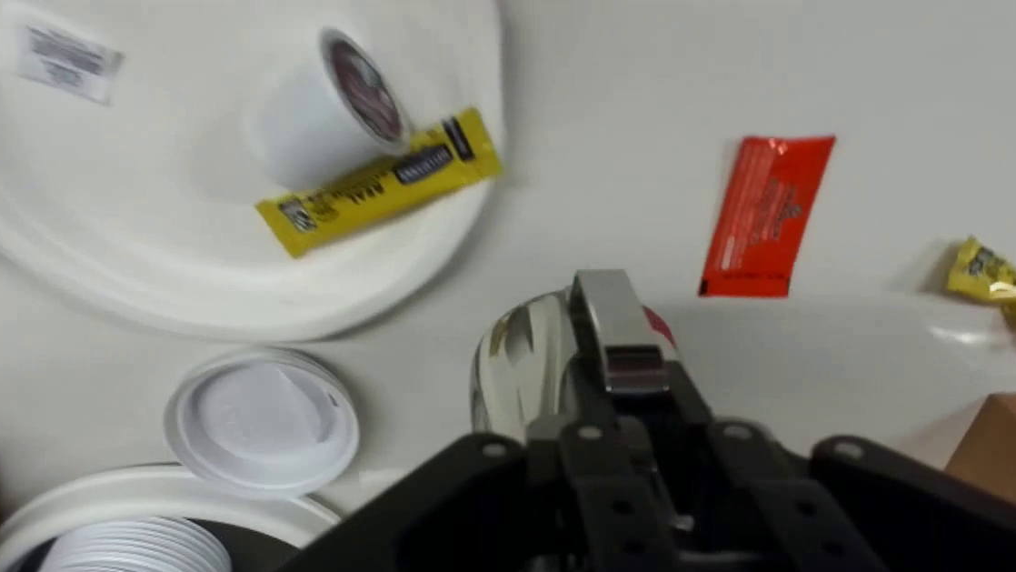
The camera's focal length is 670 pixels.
(1) Is the breadth of the round white lid smaller than 40 millimetres?
Solution: Nope
